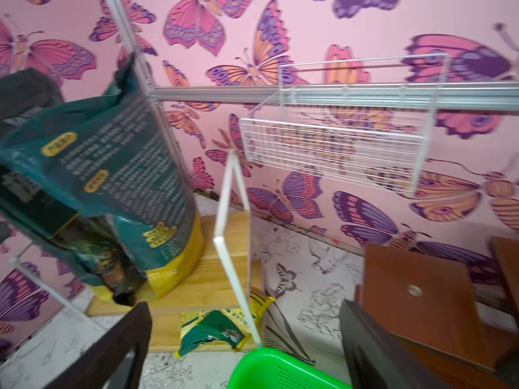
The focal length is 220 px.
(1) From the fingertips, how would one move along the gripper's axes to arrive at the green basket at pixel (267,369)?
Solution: 0.037 meters to the right / 0.355 meters down / 0.155 meters forward
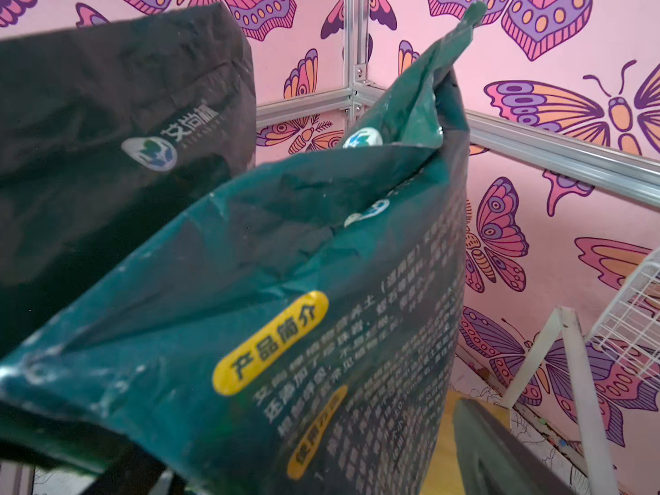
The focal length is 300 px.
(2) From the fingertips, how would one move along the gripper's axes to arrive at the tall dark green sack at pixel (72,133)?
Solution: 0.085 meters to the left / 0.075 meters up / 0.041 meters forward
